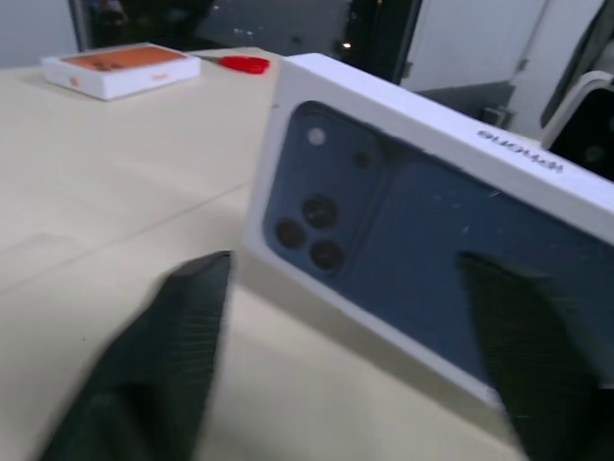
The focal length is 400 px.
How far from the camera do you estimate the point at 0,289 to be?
8.55 inches

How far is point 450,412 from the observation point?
18.8 cm

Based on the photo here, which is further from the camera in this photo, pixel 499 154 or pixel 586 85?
pixel 586 85

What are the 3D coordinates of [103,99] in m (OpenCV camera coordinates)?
(-0.243, -0.157, 0.470)

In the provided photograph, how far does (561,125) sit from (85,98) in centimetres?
48.9

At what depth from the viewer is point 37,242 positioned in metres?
0.251

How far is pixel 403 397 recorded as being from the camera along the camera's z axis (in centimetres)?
19.2

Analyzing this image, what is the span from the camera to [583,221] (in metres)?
0.122

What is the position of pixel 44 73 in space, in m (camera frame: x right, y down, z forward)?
(-0.315, -0.189, 0.470)

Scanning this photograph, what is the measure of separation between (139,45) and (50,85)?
15.8 cm

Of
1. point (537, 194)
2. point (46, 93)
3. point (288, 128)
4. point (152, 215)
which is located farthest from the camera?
point (46, 93)

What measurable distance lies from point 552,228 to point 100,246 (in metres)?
0.250

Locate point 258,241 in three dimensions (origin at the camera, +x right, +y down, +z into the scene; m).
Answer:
(-0.024, 0.006, 0.199)

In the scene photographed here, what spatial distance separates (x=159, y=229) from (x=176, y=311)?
22.3 cm

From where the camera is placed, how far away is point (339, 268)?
17.8cm

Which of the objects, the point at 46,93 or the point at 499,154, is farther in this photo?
the point at 46,93

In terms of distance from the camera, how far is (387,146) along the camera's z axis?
0.148 meters

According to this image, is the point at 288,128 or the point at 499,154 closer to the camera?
the point at 499,154

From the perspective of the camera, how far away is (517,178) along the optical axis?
0.420 feet

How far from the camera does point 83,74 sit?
18.28 inches

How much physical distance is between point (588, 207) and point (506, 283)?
0.208 feet

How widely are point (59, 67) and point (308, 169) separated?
0.445 metres

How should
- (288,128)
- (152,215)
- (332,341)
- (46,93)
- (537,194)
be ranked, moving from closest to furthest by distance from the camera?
(537,194)
(288,128)
(332,341)
(152,215)
(46,93)
